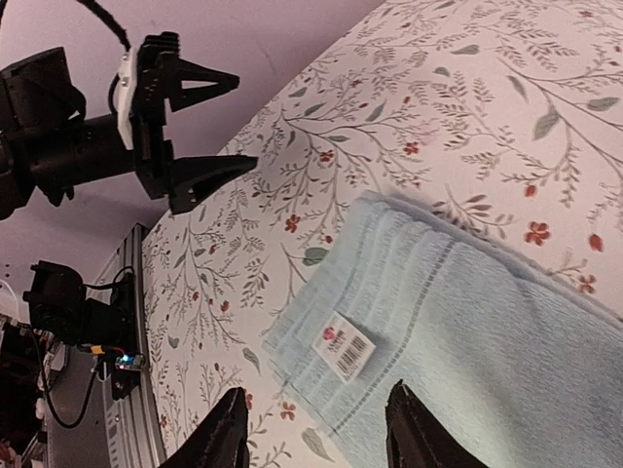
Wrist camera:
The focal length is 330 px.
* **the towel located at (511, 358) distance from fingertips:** 12.1 centimetres
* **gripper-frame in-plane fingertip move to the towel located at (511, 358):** right: 10.6 centimetres; down: 3.8 centimetres
